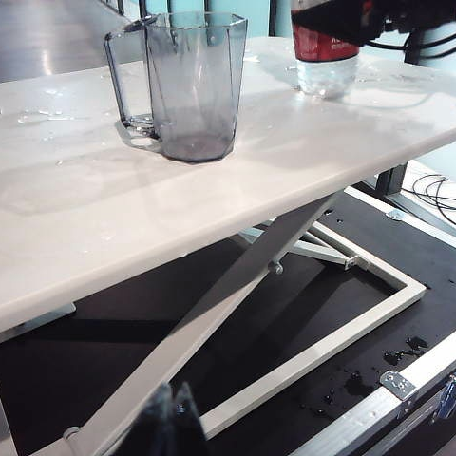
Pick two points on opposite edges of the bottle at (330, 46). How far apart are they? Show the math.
Actual size ≈ 6.3 cm
Edge pixels: (296, 51), (353, 44)
Size in pixels = √((353 − 296)² + (51 − 44)²) = 57 px
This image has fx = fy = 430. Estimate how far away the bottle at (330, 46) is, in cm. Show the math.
Distance from the camera = focal length × actual size ÷ size in pixels = 430 × 6.3 ÷ 57 = 47.5 cm
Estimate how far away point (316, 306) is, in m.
0.659
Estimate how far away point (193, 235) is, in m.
0.279
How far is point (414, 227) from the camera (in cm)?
84.3
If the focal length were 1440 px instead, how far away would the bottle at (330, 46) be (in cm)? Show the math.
Distance from the camera = focal length × actual size ÷ size in pixels = 1440 × 6.3 ÷ 57 = 159.2 cm
